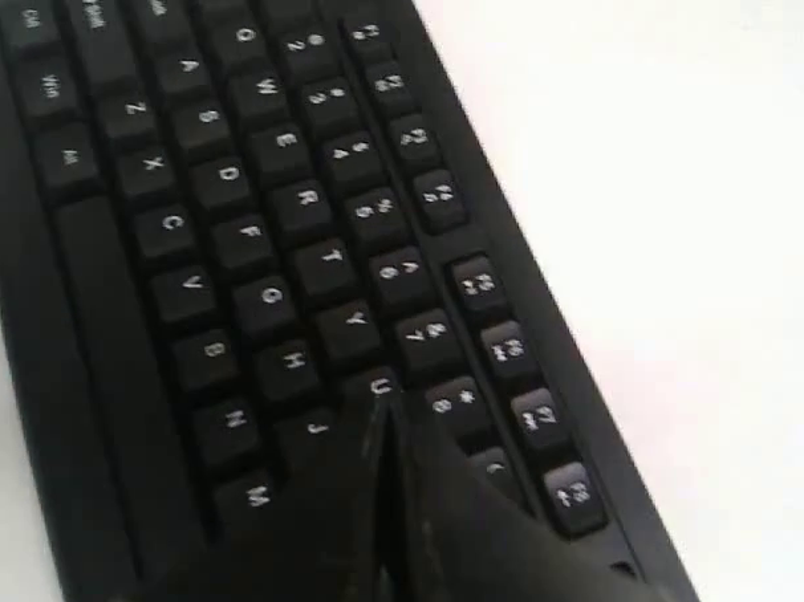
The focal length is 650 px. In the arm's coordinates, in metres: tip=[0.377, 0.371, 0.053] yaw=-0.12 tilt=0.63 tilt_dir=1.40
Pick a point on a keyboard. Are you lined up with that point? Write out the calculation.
Keyboard: at (251, 226)
Going straight down, the gripper lands at: (374, 474)
Gap right in the image: about -0.035 m
Gap up in the image: about 0.065 m
Image right, in the arm's axes = (cos(yaw), sin(yaw)) = (cos(-0.12), sin(-0.12)) = (0.993, -0.120)
Image up, in the arm's axes = (-sin(yaw), cos(yaw)) = (0.120, 0.993)
Move = gap right * image right + gap up * image up = -0.035 * (0.993, -0.120) + 0.065 * (0.120, 0.993) = (-0.027, 0.069) m
New position = tip + move = (0.377, 0.371) + (-0.027, 0.069) = (0.350, 0.440) m
Distance to move = sqrt((-0.027)^2 + 0.069^2) = 0.074 m
Lined up (within 0.02 m)? 0.074 >= 0.02, so no
